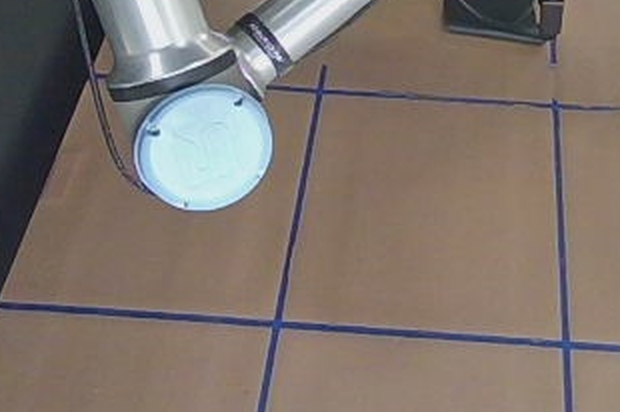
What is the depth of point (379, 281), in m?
1.060
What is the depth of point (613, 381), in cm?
97.9
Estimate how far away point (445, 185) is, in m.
1.149
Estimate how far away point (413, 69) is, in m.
1.282
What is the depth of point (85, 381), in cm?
97.9
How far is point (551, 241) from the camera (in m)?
1.093
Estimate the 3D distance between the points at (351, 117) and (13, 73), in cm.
55.9
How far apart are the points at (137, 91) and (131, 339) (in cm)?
52.8
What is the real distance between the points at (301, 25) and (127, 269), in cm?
50.2
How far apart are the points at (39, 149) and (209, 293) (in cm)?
48.5
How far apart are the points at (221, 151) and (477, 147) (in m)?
0.610
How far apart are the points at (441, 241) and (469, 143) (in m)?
0.181
